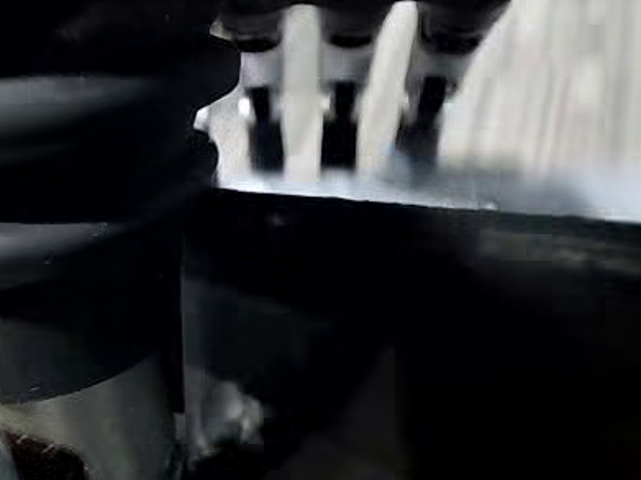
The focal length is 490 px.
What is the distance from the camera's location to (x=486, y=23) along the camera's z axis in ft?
0.350

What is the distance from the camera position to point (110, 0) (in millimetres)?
43

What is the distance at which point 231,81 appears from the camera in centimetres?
6.0

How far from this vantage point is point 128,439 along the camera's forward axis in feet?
0.240

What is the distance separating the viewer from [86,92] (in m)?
0.045

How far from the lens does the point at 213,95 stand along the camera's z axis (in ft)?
0.189
